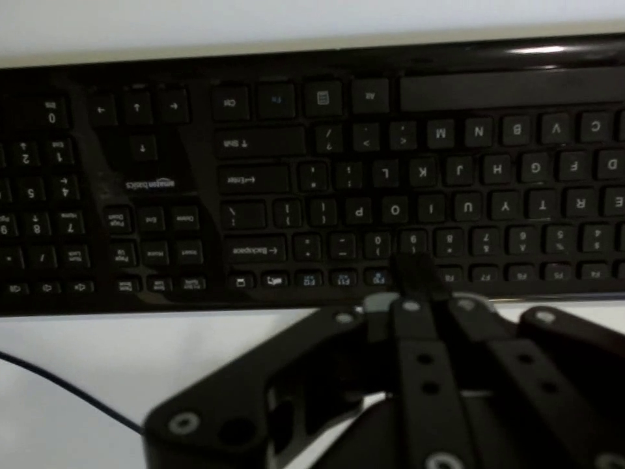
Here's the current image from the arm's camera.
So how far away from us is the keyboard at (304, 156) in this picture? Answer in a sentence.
The depth is 24.9 cm.
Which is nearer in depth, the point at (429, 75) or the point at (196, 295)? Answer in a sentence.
The point at (429, 75) is nearer.
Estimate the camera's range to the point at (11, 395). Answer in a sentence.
I'd estimate 32.4 cm.
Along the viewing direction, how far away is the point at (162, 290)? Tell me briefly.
26.9 cm.
